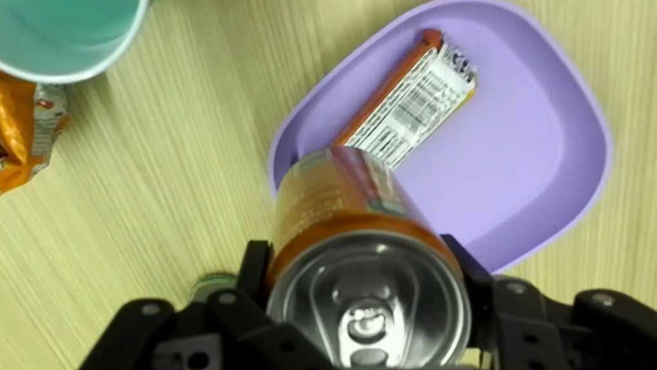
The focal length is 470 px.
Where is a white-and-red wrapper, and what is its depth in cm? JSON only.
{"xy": [413, 104], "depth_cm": 27.3}
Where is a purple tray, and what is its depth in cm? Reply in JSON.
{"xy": [529, 145], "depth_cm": 31.0}
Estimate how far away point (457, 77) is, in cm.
26.6
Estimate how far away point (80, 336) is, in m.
0.442
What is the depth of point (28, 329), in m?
0.443
